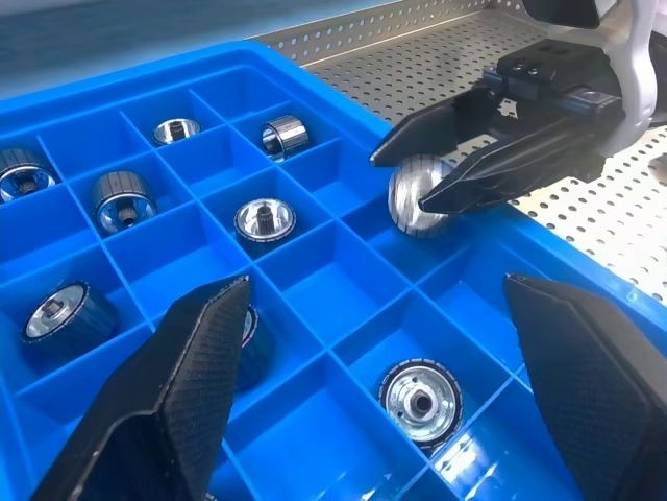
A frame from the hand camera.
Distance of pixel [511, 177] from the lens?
roughly 16.5 cm
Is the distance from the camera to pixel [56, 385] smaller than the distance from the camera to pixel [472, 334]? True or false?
true
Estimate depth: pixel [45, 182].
roughly 24.3 cm
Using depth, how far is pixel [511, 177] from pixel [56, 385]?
roughly 20.0 cm
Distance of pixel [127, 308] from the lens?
roughly 20.8 cm
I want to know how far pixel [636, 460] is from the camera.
roughly 6.1 cm
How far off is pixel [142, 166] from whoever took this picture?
roughly 24.6 cm
